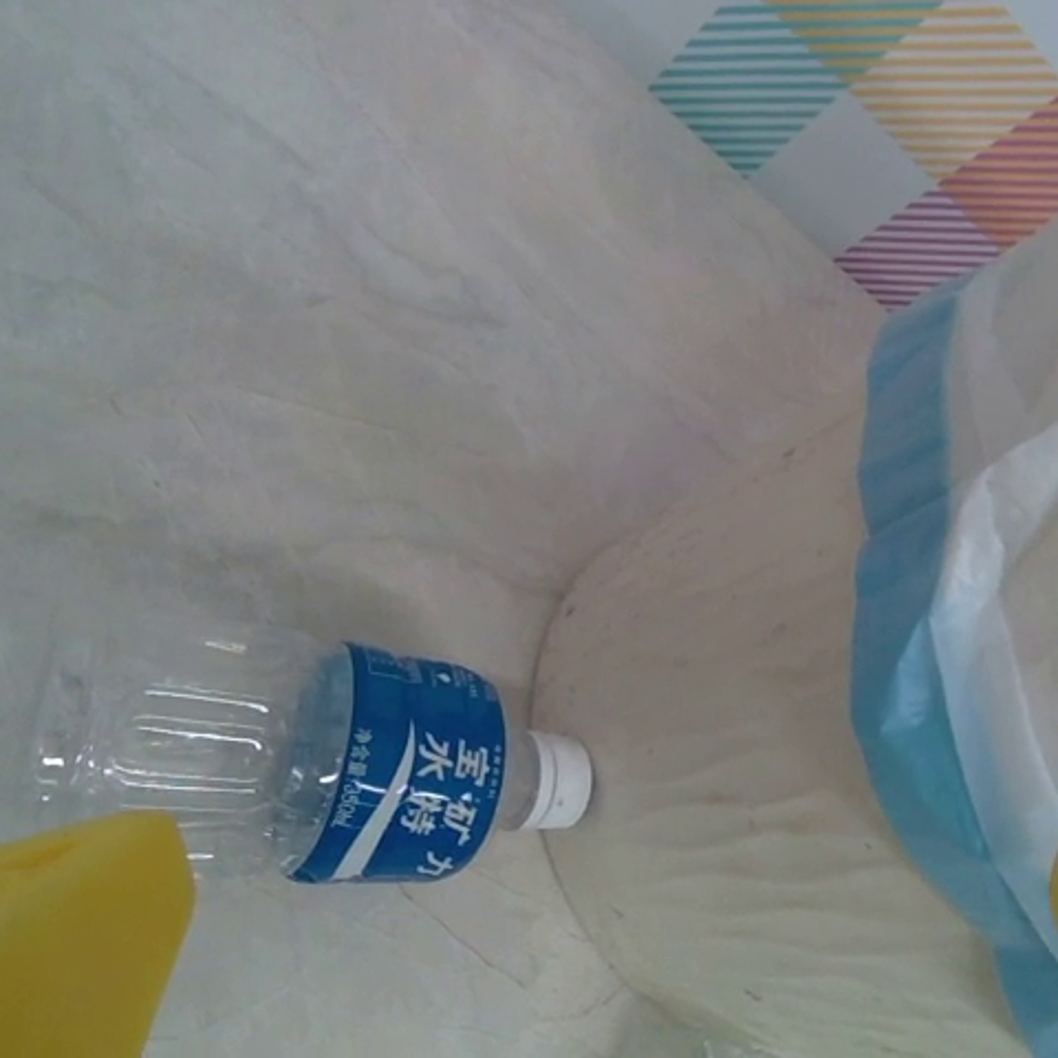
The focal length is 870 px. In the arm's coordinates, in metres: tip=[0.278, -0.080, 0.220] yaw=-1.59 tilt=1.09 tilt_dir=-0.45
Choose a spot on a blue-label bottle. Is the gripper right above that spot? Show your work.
Blue-label bottle: pixel (373, 772)
Where the gripper would land: (149, 935)
Gap right in the image ≈ 0.031 m
Gap up in the image ≈ 0.038 m
Image right, in the arm's axes = (cos(yaw), sin(yaw)) = (cos(-1.59), sin(-1.59)) = (-0.019, -1.000)
Image up, in the arm's axes = (-sin(yaw), cos(yaw)) = (1.000, -0.019)
Move = gap right × image right + gap up × image up = 0.031 × (-0.019, -1.000) + 0.038 × (1.000, -0.019) = (0.037, -0.032) m
Target = tip + move = (0.278, -0.080) + (0.037, -0.032) = (0.315, -0.112) m
Distance to move = √(0.037² + (-0.032)²) = 0.049 m
Lined up (within 0.02 m)? 0.049 ≥ 0.02, so no
